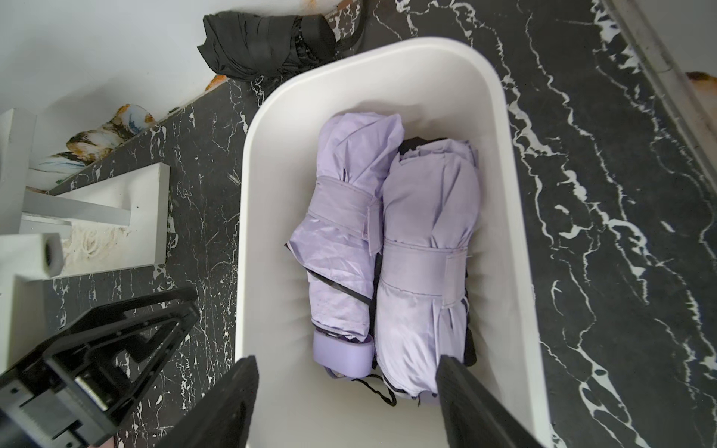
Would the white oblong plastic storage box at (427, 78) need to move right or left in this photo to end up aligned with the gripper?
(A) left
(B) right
(A)

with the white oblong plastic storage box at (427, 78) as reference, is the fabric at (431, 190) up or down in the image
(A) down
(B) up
(A)

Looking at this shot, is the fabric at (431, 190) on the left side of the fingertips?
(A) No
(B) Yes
(A)

